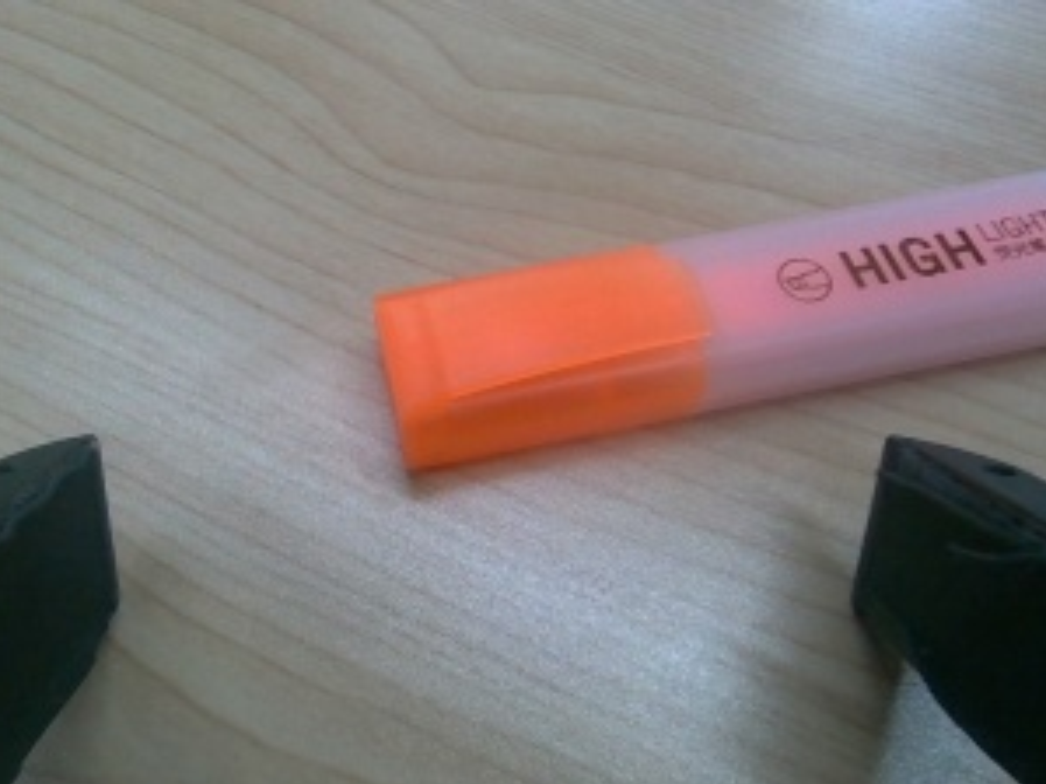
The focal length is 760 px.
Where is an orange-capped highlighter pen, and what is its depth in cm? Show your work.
Position in the image: (589, 344)
Opposite edges: (763, 226), (796, 391)
Size in the image = sqrt((796 - 763)**2 + (391 - 226)**2) = 168 px
Physical size ~ 2.3 cm
Depth = focal length * physical size / size in the image = 760 * 2.3 / 168 = 10.4 cm
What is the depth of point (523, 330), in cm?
9.7
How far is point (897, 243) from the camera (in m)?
0.102
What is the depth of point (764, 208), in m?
0.124
